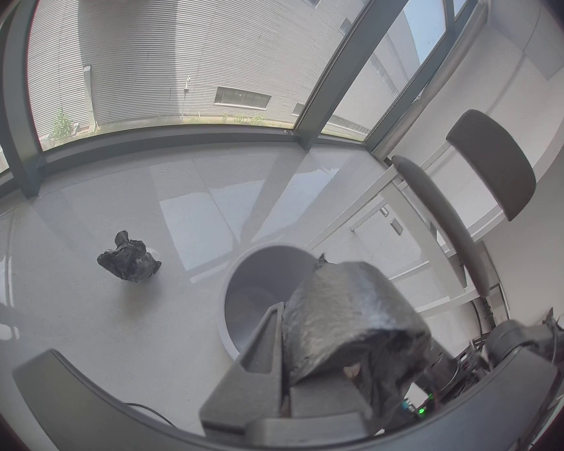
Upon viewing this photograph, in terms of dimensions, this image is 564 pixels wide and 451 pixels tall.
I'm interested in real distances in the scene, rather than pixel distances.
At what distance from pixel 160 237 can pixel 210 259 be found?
0.16 metres

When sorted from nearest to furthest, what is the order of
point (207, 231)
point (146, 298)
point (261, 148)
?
point (146, 298), point (207, 231), point (261, 148)

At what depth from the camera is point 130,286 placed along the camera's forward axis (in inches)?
12.22

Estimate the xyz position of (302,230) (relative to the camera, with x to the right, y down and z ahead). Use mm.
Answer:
(80, 20, 666)

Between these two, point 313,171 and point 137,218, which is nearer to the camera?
point 137,218

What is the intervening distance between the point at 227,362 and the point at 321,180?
36.44 inches

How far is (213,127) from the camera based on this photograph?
709 millimetres

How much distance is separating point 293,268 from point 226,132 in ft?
2.38

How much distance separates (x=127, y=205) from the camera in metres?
0.40

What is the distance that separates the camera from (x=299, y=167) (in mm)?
926

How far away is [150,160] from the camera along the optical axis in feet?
1.73

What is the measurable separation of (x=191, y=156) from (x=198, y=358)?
2.303 ft

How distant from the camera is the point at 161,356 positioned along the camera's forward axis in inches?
10.50

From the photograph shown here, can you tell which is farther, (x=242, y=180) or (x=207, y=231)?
(x=242, y=180)

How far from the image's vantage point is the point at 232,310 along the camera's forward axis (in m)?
0.39

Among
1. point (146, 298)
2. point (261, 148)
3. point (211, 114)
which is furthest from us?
point (261, 148)

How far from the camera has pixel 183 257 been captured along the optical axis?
0.41 metres

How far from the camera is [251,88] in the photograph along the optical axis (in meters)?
0.65

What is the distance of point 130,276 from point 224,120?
78.3 cm

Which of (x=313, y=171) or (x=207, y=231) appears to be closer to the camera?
(x=207, y=231)

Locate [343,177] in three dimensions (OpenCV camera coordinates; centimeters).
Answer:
(42.8, -33.1, 111.8)

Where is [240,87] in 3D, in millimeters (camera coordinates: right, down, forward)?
(-187, -628, 623)

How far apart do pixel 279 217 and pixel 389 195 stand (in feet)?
1.33
